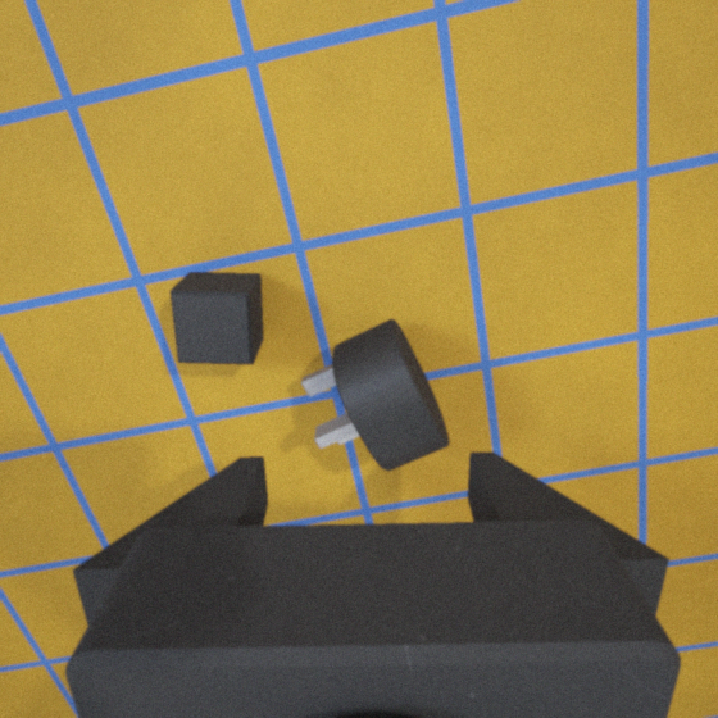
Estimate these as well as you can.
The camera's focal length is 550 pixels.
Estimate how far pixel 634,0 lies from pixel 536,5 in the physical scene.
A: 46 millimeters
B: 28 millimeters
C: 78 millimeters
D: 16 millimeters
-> B
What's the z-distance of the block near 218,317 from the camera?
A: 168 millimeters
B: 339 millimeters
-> A
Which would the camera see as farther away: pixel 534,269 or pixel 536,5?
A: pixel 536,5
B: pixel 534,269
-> B
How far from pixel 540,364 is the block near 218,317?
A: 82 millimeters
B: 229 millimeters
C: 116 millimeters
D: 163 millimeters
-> C
